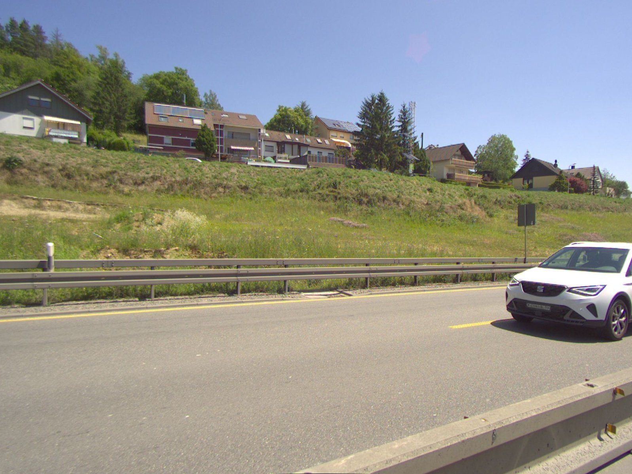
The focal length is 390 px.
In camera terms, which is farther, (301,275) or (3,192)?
(3,192)

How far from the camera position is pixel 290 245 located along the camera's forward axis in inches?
588

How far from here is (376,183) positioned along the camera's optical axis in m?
44.1

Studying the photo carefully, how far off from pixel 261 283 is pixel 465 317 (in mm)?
5306

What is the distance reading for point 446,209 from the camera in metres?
42.7

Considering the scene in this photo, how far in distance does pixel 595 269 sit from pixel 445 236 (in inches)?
976

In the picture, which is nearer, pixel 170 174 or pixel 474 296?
pixel 474 296

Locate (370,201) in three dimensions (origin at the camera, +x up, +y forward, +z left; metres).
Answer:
(3.57, 40.48, -5.74)

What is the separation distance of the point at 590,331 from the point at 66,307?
933cm

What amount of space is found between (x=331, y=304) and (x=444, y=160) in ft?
243

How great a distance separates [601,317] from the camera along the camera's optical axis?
6.40m

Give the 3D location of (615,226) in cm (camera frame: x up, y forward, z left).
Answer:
(124, 4719, -3700)

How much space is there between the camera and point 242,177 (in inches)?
1709

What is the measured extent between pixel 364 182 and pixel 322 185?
15.5ft

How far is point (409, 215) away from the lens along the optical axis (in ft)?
128

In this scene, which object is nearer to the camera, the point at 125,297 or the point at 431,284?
the point at 125,297

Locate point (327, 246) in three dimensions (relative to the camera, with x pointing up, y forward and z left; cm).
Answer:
(-37, 1618, -50)

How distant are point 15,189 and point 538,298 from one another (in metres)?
35.8

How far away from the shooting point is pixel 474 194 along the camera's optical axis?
5238cm

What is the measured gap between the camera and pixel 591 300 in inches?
251

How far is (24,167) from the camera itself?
33.4m

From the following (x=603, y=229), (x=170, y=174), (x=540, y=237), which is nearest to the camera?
(x=540, y=237)

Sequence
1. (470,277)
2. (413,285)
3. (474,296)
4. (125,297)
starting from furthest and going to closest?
1. (470,277)
2. (413,285)
3. (474,296)
4. (125,297)
